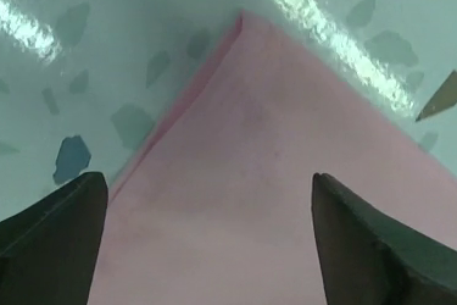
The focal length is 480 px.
From fingertips to the pink cloth at (x=207, y=303), what's the distance? I need it in cm.

Approximately 8.7 cm

